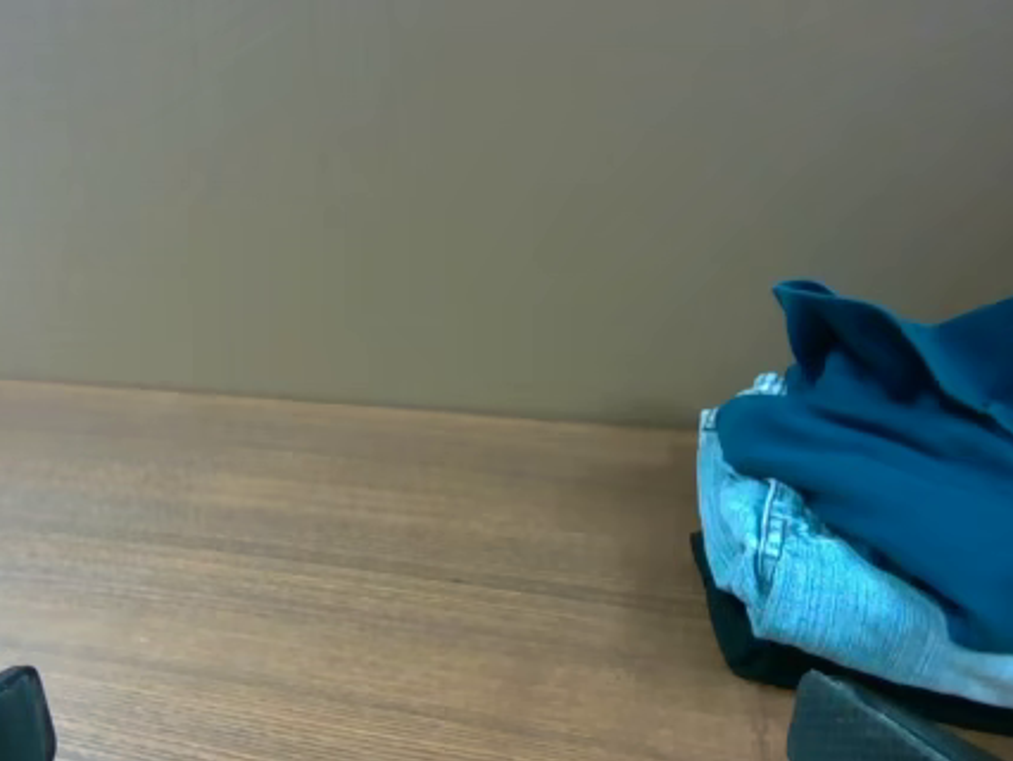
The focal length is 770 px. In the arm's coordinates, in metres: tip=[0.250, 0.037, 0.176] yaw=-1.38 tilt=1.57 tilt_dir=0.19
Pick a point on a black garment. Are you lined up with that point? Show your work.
Black garment: at (764, 662)
Spot straight below the gripper: below the image
Error right in the image ≈ 0.148 m
Error up in the image ≈ 0.205 m
Image right, in the arm's axes = (cos(yaw), sin(yaw)) = (cos(-1.38), sin(-1.38)) = (0.190, -0.982)
Image up, in the arm's axes = (-sin(yaw), cos(yaw)) = (0.982, 0.190)
Move = error right × image right + error up × image up = 0.148 × (0.190, -0.982) + 0.205 × (0.982, 0.190) = (0.229, -0.106) m
Goal = tip + move = (0.250, 0.037) + (0.229, -0.106) = (0.479, -0.069) m
Distance to move = √(0.229² + (-0.106)²) = 0.252 m
Lined up (within 0.02 m)? 0.252 ≥ 0.02, so no
